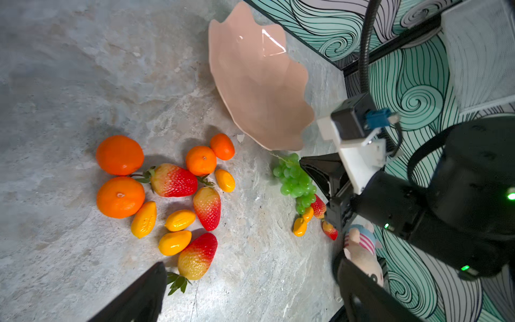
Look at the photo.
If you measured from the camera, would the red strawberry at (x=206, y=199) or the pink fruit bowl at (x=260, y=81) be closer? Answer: red strawberry
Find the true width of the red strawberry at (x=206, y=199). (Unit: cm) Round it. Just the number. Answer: 4
